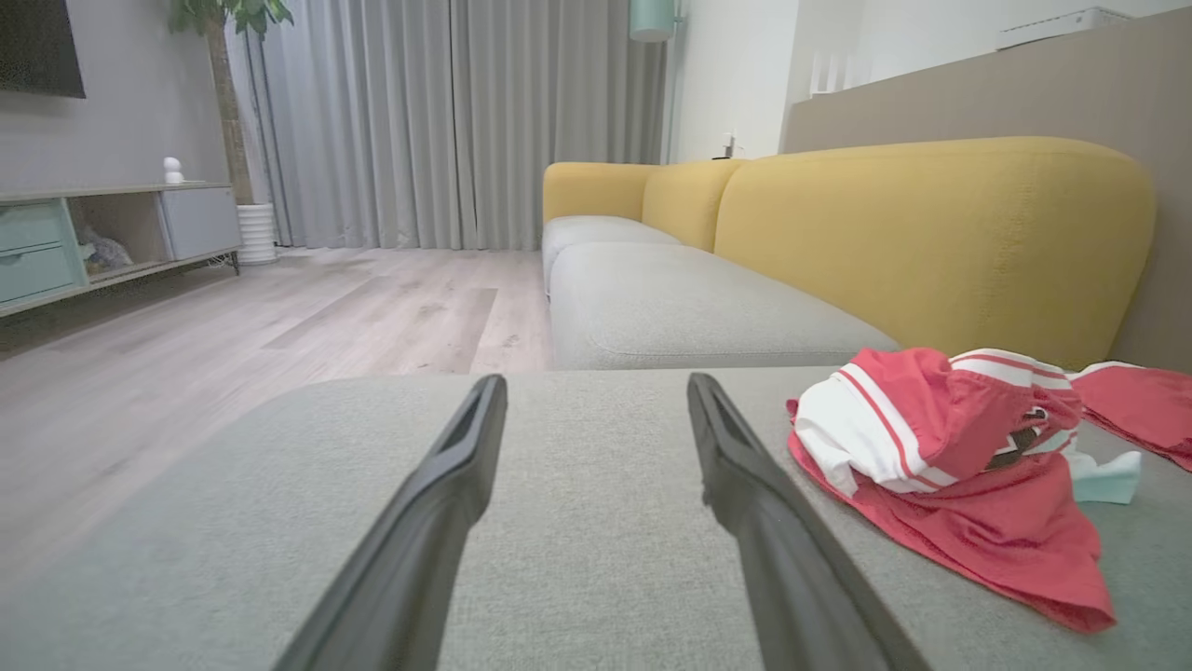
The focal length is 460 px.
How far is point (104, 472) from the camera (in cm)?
89.6
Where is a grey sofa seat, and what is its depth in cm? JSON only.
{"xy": [659, 306], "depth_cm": 82.0}
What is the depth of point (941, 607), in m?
0.23
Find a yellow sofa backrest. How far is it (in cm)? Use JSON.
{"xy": [970, 240], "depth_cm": 69.4}
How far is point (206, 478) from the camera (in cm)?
31.5
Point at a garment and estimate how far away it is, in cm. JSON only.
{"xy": [933, 434], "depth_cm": 25.7}
